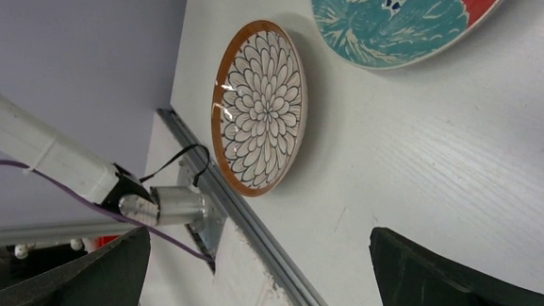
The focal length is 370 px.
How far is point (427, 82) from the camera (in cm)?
28.1
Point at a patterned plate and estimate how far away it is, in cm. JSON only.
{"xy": [259, 99], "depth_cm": 46.0}
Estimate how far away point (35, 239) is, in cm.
80.8
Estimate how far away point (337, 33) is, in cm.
32.8
